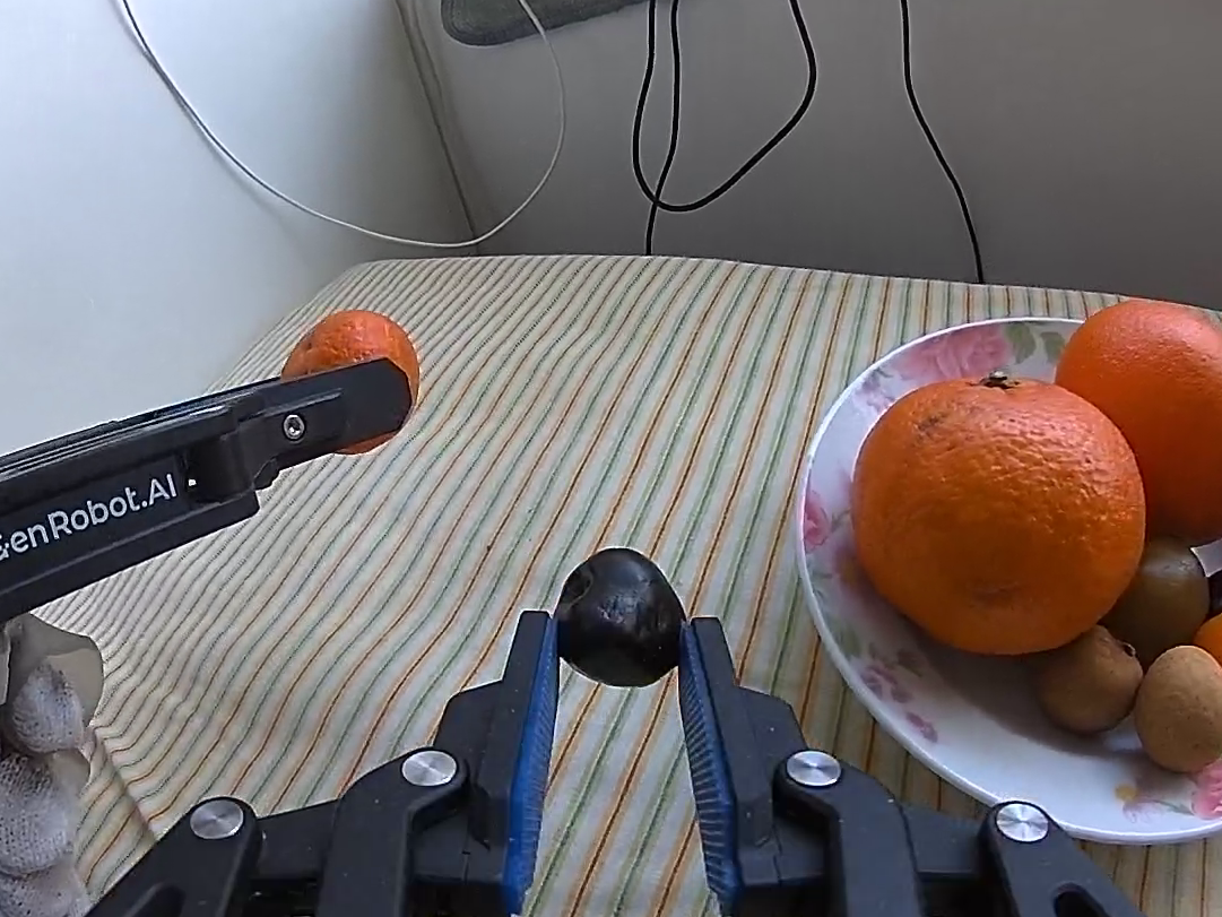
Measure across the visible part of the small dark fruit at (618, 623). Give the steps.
Real size ≈ 2.5 cm
Opposite edges: (609, 685), (629, 548)
Size in pixels = √((629 - 609)² + (685 - 548)²) = 138 px
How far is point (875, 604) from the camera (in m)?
0.15
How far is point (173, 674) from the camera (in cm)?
21.1
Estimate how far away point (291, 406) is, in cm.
13.2
